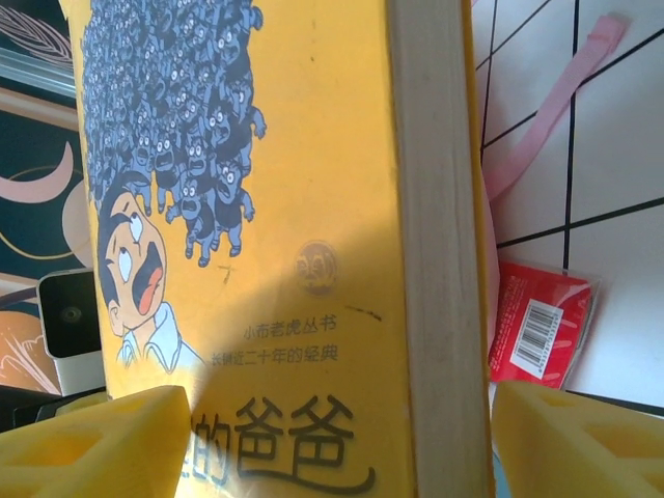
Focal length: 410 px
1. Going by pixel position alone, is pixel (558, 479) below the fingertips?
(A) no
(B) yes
(B) yes
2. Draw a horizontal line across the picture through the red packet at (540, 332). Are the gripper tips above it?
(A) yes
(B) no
(B) no
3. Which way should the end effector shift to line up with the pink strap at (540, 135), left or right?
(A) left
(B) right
(B) right
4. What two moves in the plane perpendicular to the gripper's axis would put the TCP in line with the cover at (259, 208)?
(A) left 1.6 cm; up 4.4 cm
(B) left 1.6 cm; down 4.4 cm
(A) left 1.6 cm; up 4.4 cm
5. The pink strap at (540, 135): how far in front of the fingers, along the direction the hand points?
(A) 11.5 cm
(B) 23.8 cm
(B) 23.8 cm
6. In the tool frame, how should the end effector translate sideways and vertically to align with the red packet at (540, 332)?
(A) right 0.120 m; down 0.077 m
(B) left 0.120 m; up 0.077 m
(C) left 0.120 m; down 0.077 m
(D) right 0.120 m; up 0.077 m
(A) right 0.120 m; down 0.077 m
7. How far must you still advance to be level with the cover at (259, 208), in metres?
0.008 m.
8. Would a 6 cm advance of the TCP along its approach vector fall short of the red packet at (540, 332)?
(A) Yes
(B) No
(A) Yes
